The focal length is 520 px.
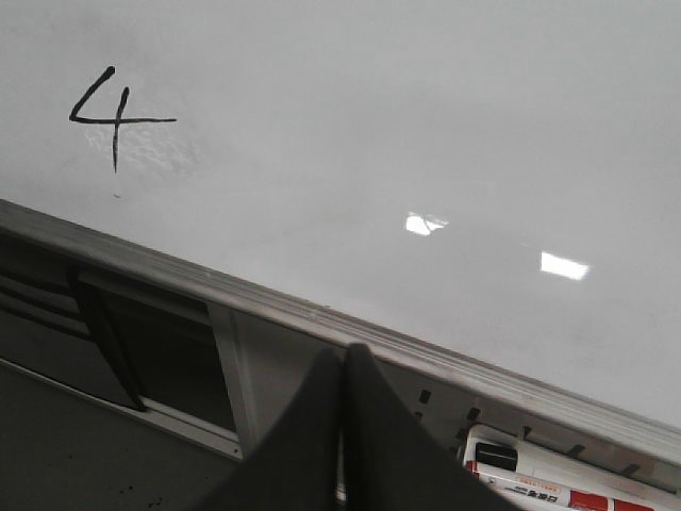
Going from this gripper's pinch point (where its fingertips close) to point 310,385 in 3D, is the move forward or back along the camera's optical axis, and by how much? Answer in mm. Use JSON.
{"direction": "back", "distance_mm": 24}

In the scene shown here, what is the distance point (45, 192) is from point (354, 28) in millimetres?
233

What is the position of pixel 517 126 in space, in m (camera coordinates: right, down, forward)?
(0.093, -0.063, 0.281)

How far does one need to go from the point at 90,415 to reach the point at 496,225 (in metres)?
1.089

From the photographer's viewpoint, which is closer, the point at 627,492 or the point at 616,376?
the point at 616,376

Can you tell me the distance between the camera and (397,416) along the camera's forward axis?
8.3cm

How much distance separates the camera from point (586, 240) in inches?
10.98

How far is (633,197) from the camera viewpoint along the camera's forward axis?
0.272 m

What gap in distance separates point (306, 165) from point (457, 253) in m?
0.102

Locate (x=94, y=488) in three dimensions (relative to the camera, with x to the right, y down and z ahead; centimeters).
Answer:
(-48.5, 47.1, 101.7)

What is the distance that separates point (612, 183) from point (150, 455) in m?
1.056

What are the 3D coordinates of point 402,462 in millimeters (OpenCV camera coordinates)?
(8, 29, 71)

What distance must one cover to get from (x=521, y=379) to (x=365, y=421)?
0.237m

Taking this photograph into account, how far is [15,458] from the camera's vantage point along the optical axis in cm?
104.2

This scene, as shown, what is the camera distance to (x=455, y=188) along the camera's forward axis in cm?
29.2

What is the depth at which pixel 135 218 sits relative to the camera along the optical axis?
1.118 feet

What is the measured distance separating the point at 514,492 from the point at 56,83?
1.425ft

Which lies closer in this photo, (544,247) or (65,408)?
(544,247)

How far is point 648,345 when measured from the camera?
0.277 metres

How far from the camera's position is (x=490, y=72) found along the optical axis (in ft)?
0.925

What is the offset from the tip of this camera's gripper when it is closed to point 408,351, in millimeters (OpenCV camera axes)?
(36, 31, 188)

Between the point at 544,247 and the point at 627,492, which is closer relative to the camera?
the point at 544,247

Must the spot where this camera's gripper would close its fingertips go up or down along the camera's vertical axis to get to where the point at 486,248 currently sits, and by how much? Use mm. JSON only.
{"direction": "up", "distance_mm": 29}

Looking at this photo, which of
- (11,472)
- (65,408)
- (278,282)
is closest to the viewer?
(278,282)

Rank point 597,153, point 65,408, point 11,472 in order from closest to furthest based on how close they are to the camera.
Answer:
point 597,153 → point 11,472 → point 65,408

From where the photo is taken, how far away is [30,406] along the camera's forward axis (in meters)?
1.108

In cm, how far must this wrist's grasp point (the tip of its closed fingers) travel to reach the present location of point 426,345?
19.6
